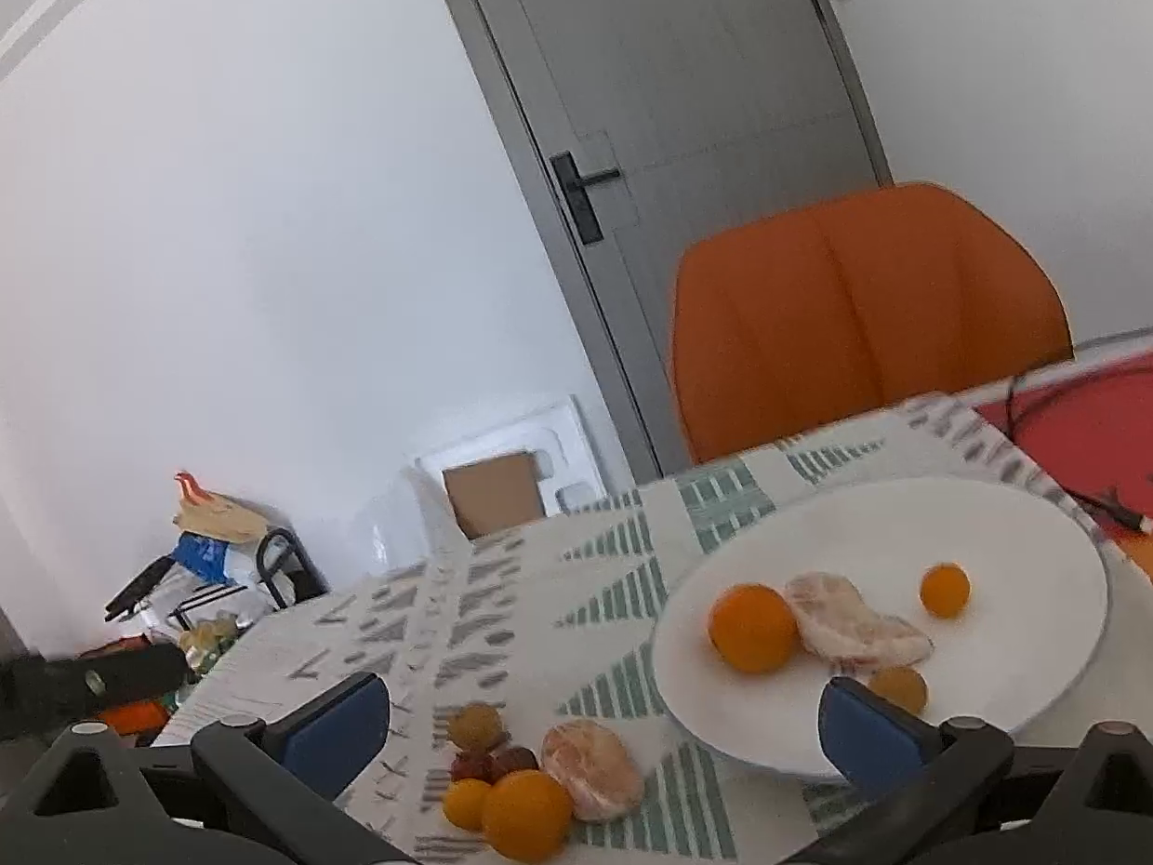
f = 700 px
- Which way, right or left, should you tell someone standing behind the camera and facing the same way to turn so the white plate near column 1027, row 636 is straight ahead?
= right
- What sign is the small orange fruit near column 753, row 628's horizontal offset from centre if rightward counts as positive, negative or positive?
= positive
